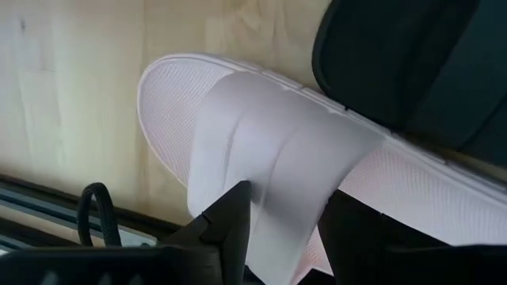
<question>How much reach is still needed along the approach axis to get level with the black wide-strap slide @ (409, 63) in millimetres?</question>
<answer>About 28 millimetres.</answer>
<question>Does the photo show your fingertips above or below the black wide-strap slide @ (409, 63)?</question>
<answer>Below.</answer>
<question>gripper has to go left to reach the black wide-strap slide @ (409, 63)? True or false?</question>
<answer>False.</answer>
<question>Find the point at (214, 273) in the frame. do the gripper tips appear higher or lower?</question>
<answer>Higher.</answer>
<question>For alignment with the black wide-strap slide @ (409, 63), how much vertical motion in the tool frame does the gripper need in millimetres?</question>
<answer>Up by 51 millimetres.</answer>
